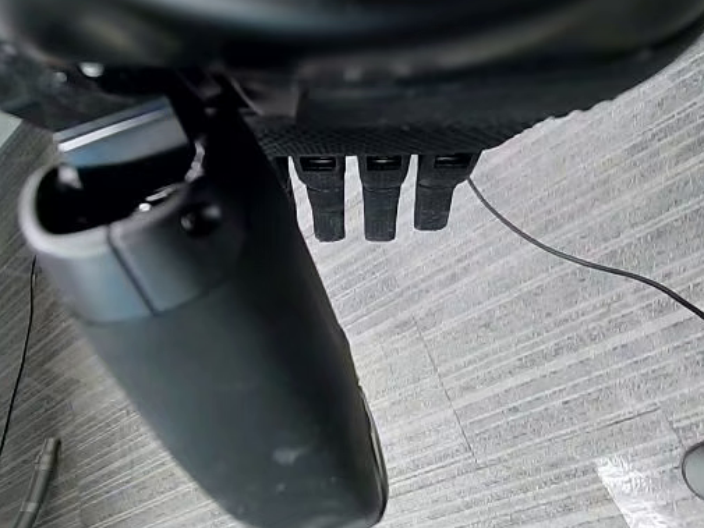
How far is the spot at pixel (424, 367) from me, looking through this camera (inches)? Approximately 26.2 in.
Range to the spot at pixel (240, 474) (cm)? It's about 6.3 cm away.
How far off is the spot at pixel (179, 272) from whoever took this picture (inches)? Looks like 1.9 in.
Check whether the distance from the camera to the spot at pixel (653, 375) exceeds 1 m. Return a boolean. false
